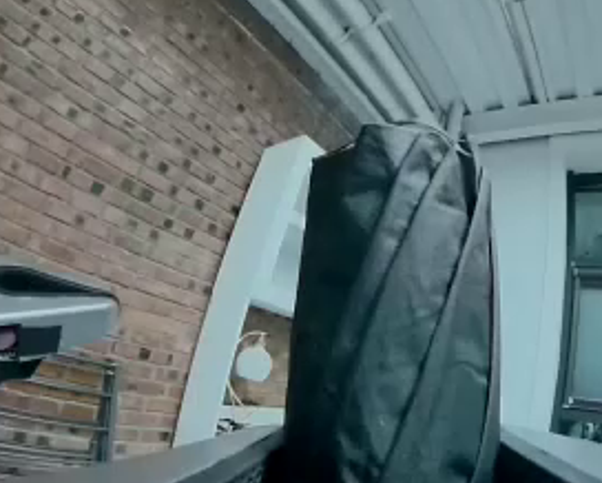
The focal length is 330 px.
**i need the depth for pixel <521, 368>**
1.35 m

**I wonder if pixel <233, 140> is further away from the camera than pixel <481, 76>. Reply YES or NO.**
NO

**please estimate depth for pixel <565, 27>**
1.19 m

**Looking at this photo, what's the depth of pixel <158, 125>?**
1.23 m

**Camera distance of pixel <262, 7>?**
1.47 m

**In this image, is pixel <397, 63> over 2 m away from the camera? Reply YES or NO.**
NO

